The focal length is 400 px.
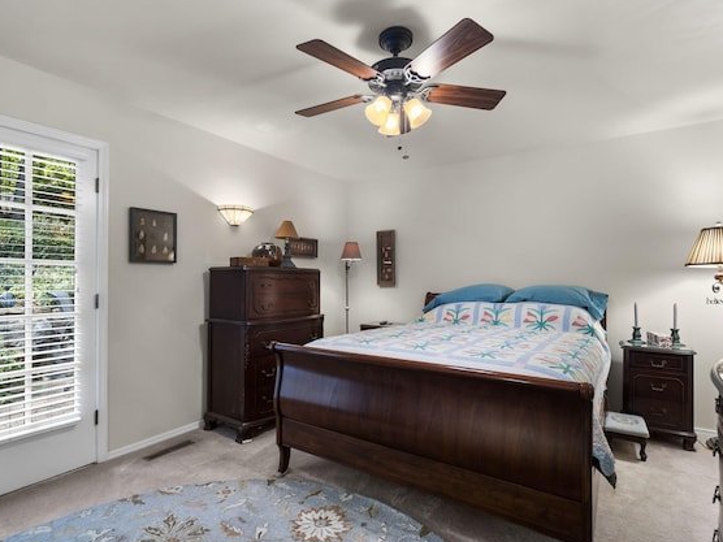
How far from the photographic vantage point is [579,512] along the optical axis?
1587mm

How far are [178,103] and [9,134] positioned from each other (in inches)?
40.3

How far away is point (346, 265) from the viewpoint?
5.10m

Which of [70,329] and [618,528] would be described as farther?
[70,329]

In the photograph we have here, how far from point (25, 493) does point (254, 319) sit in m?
1.68

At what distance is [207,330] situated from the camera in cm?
343

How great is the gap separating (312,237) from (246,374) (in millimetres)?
1970

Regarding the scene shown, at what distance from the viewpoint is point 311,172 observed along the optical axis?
183 inches

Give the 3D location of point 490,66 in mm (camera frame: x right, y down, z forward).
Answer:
(772, -1217, 2387)

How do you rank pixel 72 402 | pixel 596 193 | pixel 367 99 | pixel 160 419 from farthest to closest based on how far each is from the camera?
1. pixel 596 193
2. pixel 160 419
3. pixel 72 402
4. pixel 367 99

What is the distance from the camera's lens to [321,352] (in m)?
2.33

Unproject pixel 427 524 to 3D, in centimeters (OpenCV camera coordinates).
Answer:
(34, 130, 203)

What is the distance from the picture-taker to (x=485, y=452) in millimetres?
1801

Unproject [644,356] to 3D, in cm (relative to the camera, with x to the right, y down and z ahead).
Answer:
(223, 68, 314)

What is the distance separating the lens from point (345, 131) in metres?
3.50

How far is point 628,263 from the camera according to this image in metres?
3.53

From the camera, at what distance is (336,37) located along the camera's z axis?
2113 millimetres

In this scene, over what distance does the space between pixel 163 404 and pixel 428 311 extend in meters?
2.57

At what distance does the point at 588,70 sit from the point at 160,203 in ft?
10.2

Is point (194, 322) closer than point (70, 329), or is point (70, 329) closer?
point (70, 329)

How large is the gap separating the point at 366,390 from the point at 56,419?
2.02m

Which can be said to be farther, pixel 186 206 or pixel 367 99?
pixel 186 206

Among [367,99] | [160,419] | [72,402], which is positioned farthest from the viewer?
[160,419]
